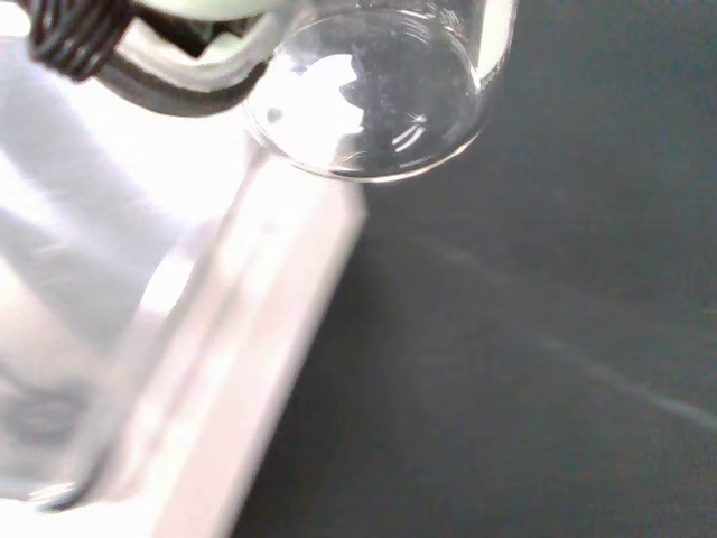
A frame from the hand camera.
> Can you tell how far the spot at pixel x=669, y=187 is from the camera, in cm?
26.9 cm, roughly.
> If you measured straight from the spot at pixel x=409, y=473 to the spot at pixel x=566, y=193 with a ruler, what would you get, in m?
It comes to 0.129 m.
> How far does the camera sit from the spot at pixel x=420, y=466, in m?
0.213 m.
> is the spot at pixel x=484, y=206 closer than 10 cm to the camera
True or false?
False
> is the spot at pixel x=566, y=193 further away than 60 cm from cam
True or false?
False
